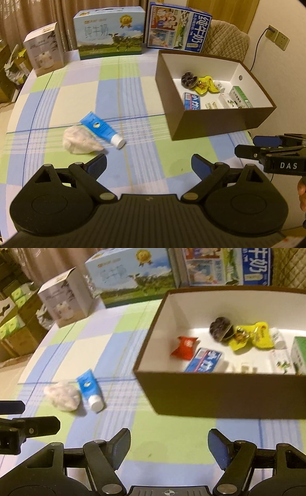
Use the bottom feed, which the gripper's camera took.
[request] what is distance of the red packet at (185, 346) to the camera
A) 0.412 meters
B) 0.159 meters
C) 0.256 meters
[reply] A
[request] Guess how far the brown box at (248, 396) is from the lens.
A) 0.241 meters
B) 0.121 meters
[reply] A
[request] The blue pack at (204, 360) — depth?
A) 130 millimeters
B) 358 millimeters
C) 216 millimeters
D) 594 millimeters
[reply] B
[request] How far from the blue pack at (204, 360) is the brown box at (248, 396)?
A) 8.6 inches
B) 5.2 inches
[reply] B
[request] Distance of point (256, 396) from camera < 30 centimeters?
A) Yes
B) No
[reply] A
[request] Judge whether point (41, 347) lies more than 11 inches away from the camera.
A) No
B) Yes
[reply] B
